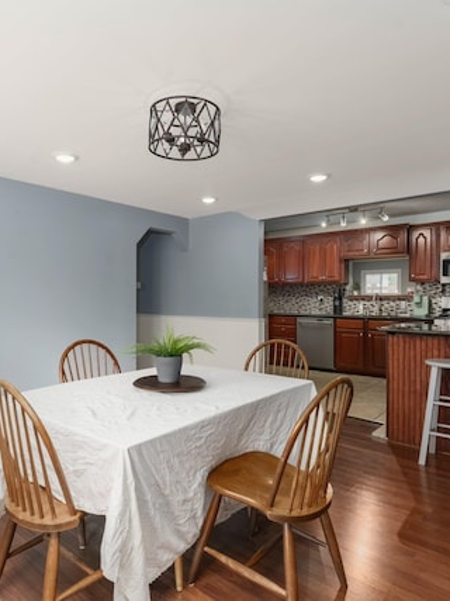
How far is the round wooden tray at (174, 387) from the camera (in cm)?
210.7
